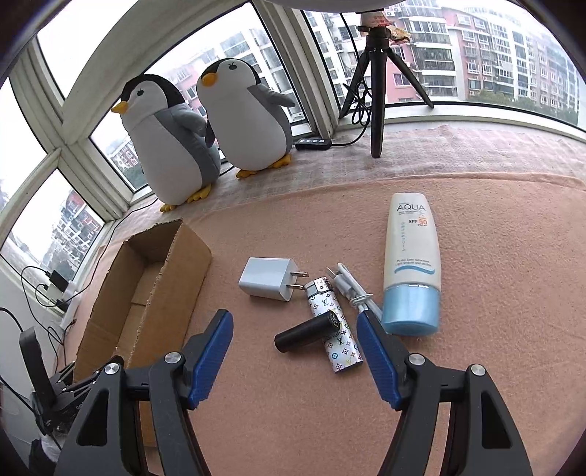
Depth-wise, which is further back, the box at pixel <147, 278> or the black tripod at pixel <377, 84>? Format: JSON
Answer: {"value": "box"}
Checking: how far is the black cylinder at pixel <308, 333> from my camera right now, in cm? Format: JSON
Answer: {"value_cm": 16}
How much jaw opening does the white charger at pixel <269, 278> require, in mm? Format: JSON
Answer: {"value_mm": 52}
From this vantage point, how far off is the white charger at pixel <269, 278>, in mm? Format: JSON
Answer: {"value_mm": 198}
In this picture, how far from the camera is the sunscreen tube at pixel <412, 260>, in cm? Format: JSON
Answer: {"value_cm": 15}
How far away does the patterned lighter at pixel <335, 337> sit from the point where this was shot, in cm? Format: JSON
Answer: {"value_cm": 16}
